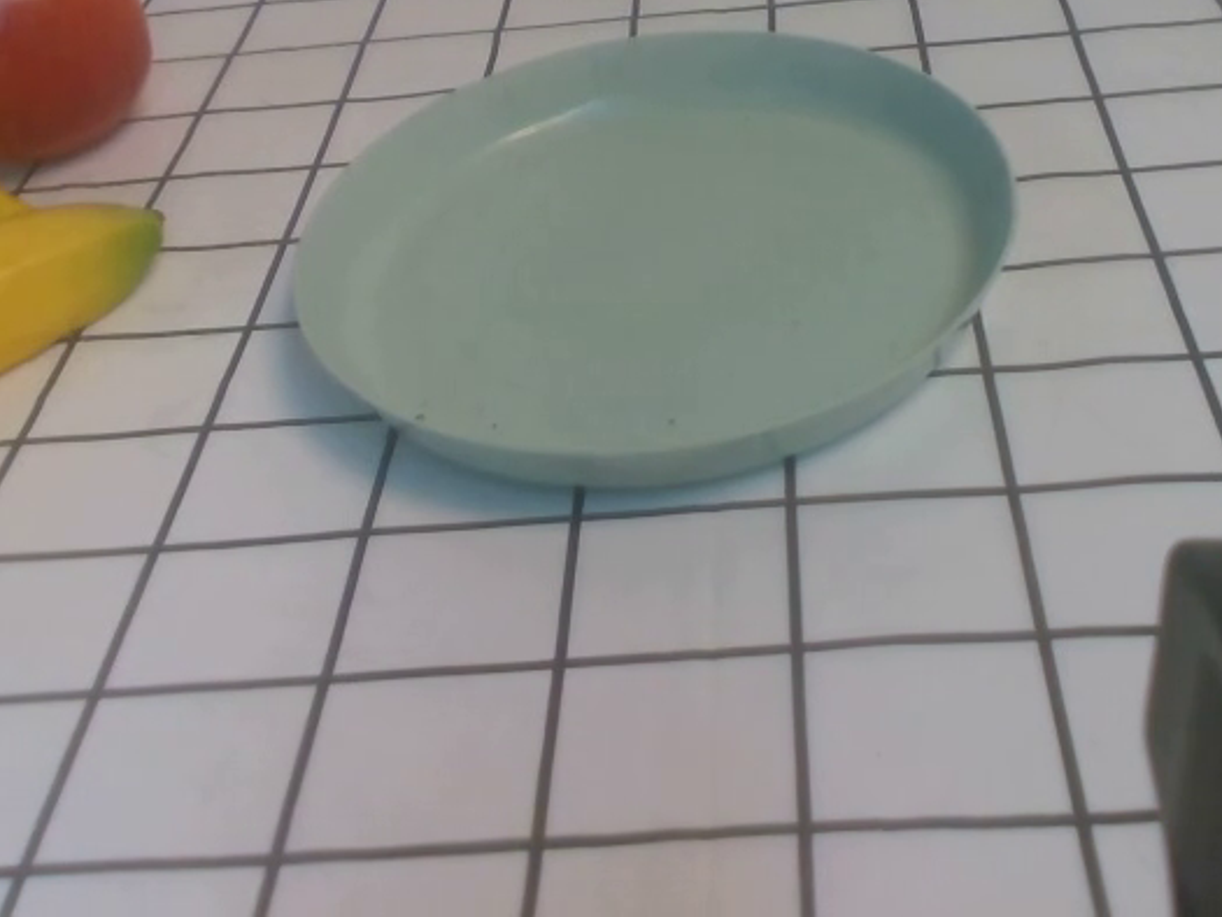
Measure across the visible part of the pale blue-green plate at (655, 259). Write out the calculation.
Actual size ≈ 18.1 cm
Opposite edges: (301, 311), (1013, 209)
Size in pixels = √((1013 - 301)² + (311 - 209)²) = 719 px
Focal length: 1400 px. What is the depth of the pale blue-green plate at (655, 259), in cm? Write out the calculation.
Distance = focal length × actual size / size in pixels = 1400 × 18.1 / 719 = 35.2 cm
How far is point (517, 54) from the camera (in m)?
0.487
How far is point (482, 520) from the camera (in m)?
0.315
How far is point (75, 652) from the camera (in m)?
0.297
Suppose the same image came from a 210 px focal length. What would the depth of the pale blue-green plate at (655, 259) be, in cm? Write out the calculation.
Distance = focal length × actual size / size in pixels = 210 × 18.1 / 719 = 5.3 cm
